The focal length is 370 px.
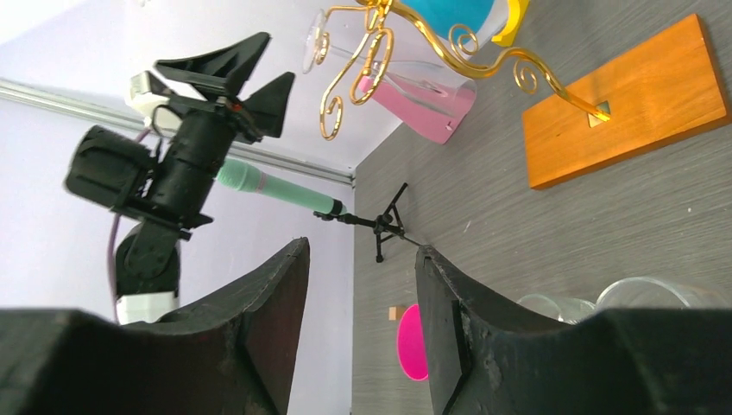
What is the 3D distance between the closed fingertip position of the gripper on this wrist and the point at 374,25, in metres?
0.240

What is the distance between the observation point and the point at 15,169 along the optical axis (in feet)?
2.505

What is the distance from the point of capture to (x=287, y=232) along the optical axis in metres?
1.011

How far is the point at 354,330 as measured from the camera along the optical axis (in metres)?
0.914

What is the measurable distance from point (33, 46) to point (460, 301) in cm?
98.0

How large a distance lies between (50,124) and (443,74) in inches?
33.90

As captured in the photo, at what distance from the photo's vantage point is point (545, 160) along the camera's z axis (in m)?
0.492

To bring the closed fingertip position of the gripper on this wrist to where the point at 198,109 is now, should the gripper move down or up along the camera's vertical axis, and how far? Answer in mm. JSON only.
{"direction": "up", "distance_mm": 121}

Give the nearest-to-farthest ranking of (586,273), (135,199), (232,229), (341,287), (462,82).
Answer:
(135,199) < (586,273) < (462,82) < (232,229) < (341,287)

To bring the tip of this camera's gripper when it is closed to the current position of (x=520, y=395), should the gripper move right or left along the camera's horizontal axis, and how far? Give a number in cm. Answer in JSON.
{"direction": "right", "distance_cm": 2.6}

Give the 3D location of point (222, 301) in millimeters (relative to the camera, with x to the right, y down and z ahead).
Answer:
(-34, 21, 86)

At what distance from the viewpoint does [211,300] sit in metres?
0.088

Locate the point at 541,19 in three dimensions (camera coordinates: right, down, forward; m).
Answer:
(0.269, -0.293, 0.573)

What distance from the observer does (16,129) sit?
790 mm

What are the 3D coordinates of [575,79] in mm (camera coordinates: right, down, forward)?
(280, -173, 499)

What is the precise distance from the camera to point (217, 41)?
708 millimetres

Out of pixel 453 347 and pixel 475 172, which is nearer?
pixel 453 347

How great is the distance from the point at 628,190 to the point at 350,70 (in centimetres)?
55.8

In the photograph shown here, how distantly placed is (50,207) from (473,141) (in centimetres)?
86.3

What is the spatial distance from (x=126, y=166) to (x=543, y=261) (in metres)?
0.493

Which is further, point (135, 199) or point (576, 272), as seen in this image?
point (576, 272)

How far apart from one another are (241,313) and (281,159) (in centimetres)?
101.7

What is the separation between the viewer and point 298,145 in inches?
40.10

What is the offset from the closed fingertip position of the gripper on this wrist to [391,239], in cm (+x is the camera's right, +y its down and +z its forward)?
(5.6, 5.2, 69.5)

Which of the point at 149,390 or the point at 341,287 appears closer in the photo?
the point at 149,390

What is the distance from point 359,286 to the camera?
0.936 metres

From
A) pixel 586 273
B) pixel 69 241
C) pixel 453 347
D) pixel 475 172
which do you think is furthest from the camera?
pixel 69 241
